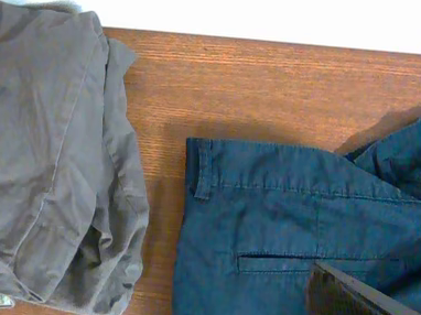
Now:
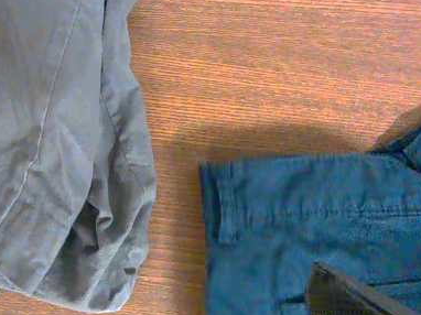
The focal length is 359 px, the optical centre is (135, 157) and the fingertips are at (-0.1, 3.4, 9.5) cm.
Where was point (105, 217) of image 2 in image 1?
[106, 238]
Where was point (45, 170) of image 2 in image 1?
[58, 199]
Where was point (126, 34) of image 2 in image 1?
[123, 90]
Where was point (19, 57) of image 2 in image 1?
[39, 112]
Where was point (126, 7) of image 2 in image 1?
[123, 69]
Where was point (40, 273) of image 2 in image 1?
[53, 283]
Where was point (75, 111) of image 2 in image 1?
[82, 153]
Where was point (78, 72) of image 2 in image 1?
[85, 122]
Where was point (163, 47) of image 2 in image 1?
[154, 99]
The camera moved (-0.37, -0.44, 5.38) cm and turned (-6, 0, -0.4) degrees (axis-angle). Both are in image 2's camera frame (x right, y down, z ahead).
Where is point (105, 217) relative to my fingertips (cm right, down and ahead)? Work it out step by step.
In image 1: (106, 238)
Lens distortion: small
Corrected for the turn = (106, 238) rotated by (6, 0, 0.4) degrees = (106, 199)
Shift in y = 199 - 217 = -18 px
Pixels from centre = 199 - 157 = 42 px
Depth = (focal length * move down - pixels from centre * move ahead) / shift = (359 * (-0.44) - 42 * 5.38) / (-18) = (-157.96 - 225.96) / (-18) = -383.92 / (-18) = 21.3 cm
Right of the camera = (x - centre x) * depth / focal length = (105 - 135) * 21.3 / 359 = -1.8 cm
Down from the camera = (y - centre y) * depth / focal length = (217 - 157) * 21.3 / 359 = 3.6 cm
From the fingertips = (right, down, depth) - fingertips = (-1.8, 3.6, 21.3) - (-0.1, 3.4, 9.5) = (-1.7, 0.2, 11.8) cm
Between the fingers? no
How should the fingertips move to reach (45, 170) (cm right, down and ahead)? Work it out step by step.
In image 1: (58, 199)
Lens distortion: small
Corrected for the turn = (58, 199) rotated by (6, 0, 0.4) degrees = (58, 161)
Shift in x = 58 - 45 = 13 px
Pixels from centre = 58 - 135 = -77 px
Depth = (focal length * move right - pixels from centre * move ahead) / shift = (359 * (-0.37) - (-77) * 5.38) / 13 = (-132.83 - (-414.26)) / 13 = 281.43 / 13 = 21.6 cm
Right of the camera = (x - centre x) * depth / focal length = (45 - 135) * 21.6 / 359 = -5.4 cm
Down from the camera = (y - centre y) * depth / focal length = (170 - 157) * 21.6 / 359 = 0.8 cm
From the fingertips = (right, down, depth) - fingertips = (-5.4, 0.8, 21.6) - (-0.1, 3.4, 9.5) = (-5.3, -2.6, 12.1) cm
Between the fingers? no
